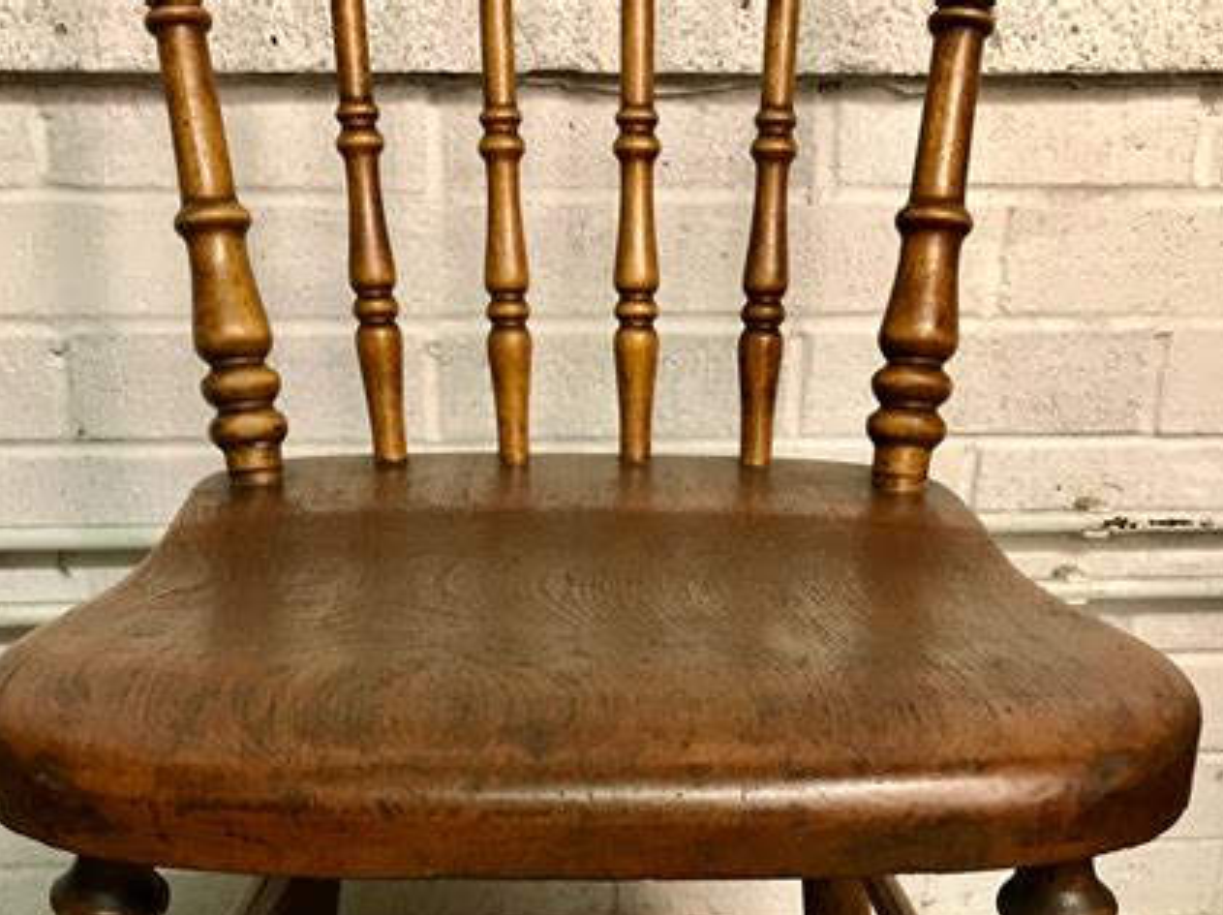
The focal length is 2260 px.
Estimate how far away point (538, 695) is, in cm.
76.3
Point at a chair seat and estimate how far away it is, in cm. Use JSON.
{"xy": [585, 684], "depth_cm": 77.0}
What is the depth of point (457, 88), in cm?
117.7
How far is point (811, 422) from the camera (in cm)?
125.1
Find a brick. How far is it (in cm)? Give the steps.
Pixel: (251, 126)
Edges: (47, 137), (431, 135)
Size in the image = √((431 − 47)² + (137 − 135)²) = 384 px
Real size ≈ 20.1 cm
Depth = focal length × real size ÷ size in the image = 2260 × 20.1 ÷ 384 = 118.3 cm
